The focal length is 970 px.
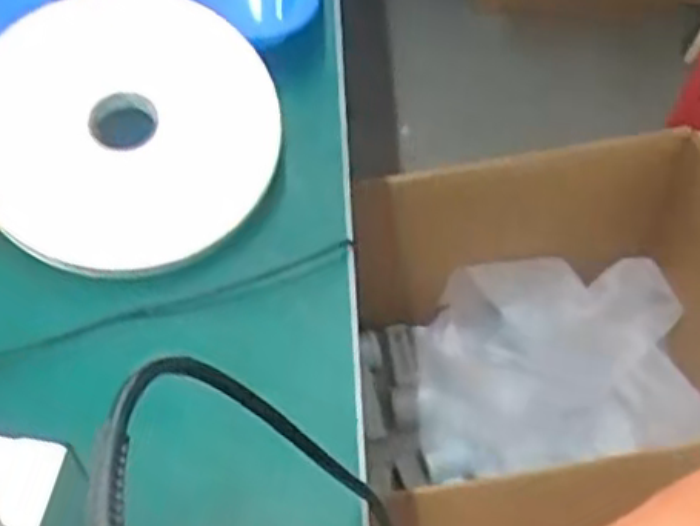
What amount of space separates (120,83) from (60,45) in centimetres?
4.2

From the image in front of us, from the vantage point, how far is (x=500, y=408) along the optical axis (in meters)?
1.197

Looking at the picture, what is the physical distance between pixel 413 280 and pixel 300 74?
717 mm

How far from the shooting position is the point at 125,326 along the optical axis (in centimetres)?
52.9

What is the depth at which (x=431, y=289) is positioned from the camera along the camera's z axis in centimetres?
135.2

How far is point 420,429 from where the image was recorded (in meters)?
1.192

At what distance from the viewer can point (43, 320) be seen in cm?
53.1

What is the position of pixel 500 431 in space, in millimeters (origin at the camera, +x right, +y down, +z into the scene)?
(183, 204, 1187)

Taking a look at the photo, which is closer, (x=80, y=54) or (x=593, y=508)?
(x=80, y=54)

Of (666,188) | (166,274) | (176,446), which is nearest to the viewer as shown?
(176,446)

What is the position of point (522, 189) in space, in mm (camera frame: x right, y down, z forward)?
(208, -88, 1175)

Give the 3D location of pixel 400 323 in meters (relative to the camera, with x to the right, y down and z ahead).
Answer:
(0.072, 0.086, 1.381)

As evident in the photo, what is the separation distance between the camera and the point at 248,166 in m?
0.567

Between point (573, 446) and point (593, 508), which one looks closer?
point (593, 508)

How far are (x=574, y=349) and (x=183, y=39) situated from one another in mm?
768

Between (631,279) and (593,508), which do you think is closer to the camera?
(593,508)

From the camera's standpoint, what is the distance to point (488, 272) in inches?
49.53

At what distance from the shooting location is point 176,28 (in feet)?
1.921

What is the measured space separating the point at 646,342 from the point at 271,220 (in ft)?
2.478

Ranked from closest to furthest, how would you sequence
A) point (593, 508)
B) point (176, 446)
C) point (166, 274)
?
point (176, 446) → point (166, 274) → point (593, 508)

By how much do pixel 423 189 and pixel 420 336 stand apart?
0.286 metres

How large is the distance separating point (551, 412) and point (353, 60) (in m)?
0.591

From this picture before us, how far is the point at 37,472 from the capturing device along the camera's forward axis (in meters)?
0.406
